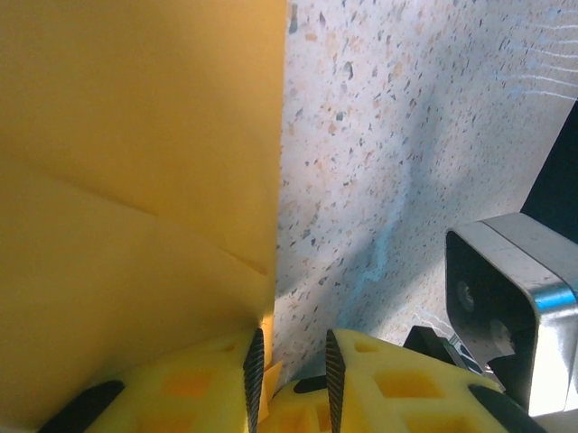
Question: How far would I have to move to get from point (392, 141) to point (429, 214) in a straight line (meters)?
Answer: Looks like 0.076 m.

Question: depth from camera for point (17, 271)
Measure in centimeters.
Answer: Estimated at 4.5 cm.

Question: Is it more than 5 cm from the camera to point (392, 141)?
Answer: yes

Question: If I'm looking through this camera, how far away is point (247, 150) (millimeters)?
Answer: Estimated at 67 mm.

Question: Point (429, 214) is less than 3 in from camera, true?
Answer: no

